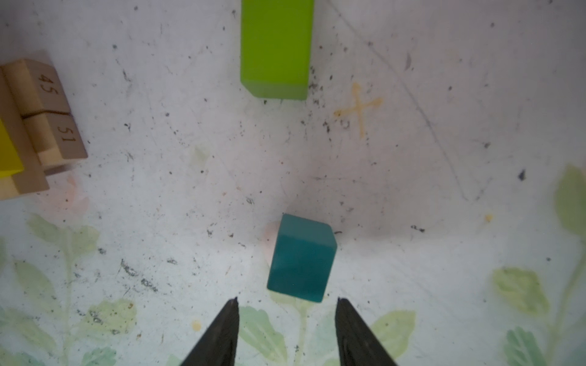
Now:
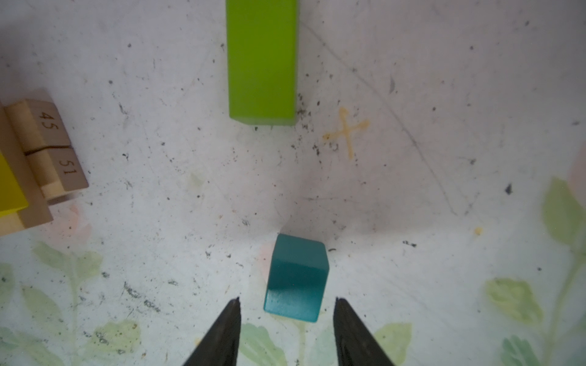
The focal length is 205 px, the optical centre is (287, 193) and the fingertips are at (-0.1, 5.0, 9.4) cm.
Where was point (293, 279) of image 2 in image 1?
[297, 260]
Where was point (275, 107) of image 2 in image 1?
[289, 73]
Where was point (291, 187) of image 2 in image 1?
[298, 165]
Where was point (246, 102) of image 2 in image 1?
[258, 66]
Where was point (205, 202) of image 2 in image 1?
[209, 178]
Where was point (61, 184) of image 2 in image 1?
[58, 151]
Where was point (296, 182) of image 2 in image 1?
[304, 160]
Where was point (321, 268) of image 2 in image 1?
[329, 247]
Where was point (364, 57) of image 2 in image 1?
[380, 31]
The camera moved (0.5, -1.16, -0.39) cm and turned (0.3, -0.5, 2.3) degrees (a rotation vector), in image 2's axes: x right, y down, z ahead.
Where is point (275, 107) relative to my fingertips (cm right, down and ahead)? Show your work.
Same point in image 1: (289, 73)
Lens distortion: small
With the camera's turn undone = (289, 73) rotated by (-0.3, 0.5, -2.3) degrees = (286, 74)
Disparity in y = 74 − 107 = -33 px
Pixels from centre = 74 − 193 = -119 px
Depth = (focal length × move down − pixels from centre × move ahead) / disparity = (205 × (-1.16) − (-119) × (-0.39)) / (-33) = (-237.8 − 46.41) / (-33) = -284.21 / (-33) = 8.6 cm
Right of the camera ≈ -0.5 cm
Down from the camera ≈ -3.4 cm
Offset = (right, down, depth) − fingertips = (-0.5, -3.4, 8.6) − (-0.1, 5.0, 9.4) = (-0.4, -8.4, -0.8) cm
Between the fingers? no
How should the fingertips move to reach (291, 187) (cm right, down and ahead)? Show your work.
Same point in image 1: (298, 165)
Lens distortion: small
With the camera's turn undone = (298, 165) rotated by (-0.3, 0.5, -2.3) degrees = (299, 166)
Disparity in y = 166 − 187 = -21 px
Pixels from centre = 166 − 193 = -27 px
Depth = (focal length × move down − pixels from centre × move ahead) / disparity = (205 × (-1.16) − (-27) × (-0.39)) / (-21) = (-237.8 − 10.53) / (-21) = -248.33 / (-21) = 11.8 cm
Right of the camera = (x − centre x) × depth / focal length = (291 − 287) × 11.8 / 205 = 0.2 cm
Down from the camera = (y − centre y) × depth / focal length = (187 − 193) × 11.8 / 205 = -0.3 cm
Offset = (right, down, depth) − fingertips = (0.2, -0.3, 11.8) − (-0.1, 5.0, 9.4) = (0.3, -5.3, 2.4) cm
Between the fingers? no
